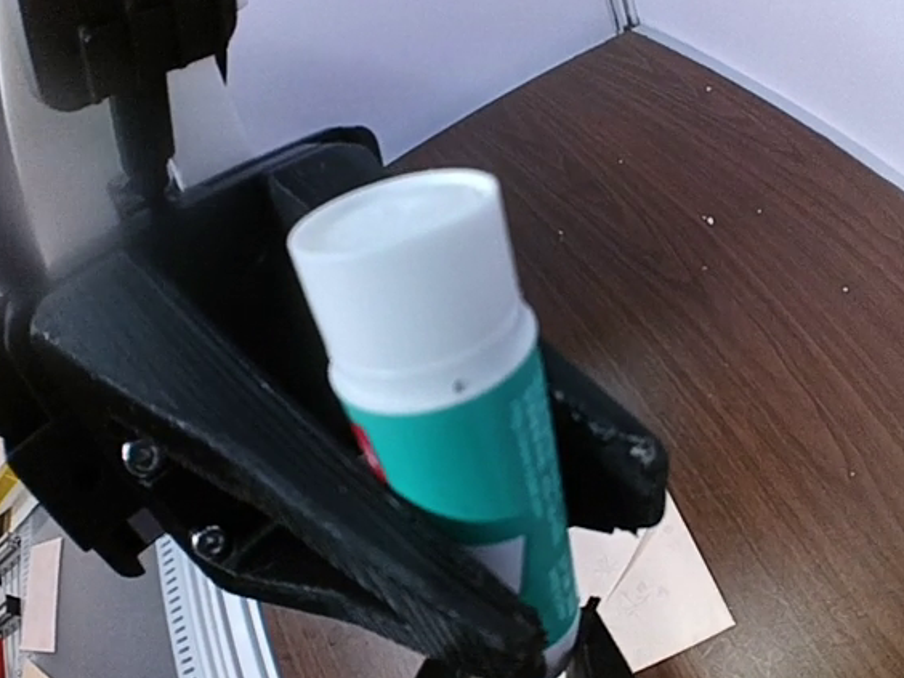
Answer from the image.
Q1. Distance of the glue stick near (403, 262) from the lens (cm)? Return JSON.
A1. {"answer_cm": 3.7}

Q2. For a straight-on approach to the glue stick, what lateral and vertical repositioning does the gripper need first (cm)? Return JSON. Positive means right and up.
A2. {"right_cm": -0.9, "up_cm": 7.7}

